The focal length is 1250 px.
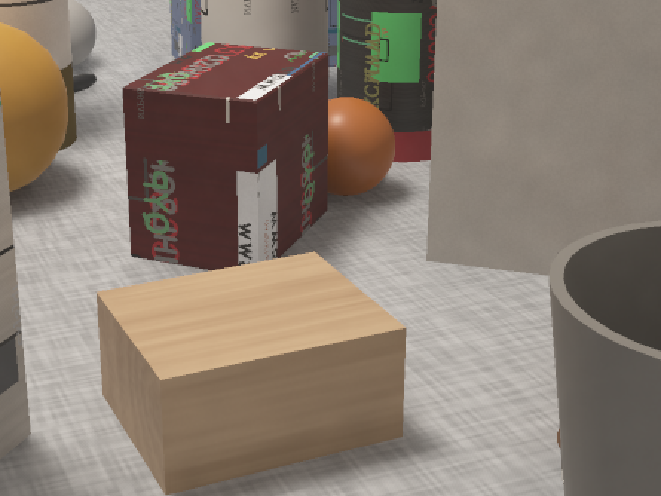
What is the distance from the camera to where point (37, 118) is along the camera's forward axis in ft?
1.69

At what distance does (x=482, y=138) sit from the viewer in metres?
0.46

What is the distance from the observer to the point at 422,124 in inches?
23.10

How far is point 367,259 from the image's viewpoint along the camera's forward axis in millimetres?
488

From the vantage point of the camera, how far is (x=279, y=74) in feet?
1.55

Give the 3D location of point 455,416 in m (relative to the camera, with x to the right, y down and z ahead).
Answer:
(0.037, 0.050, 0.381)

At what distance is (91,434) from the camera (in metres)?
0.37

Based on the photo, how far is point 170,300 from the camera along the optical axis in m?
0.37

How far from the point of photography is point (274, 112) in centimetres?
45.9

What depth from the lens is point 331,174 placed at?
0.53 meters
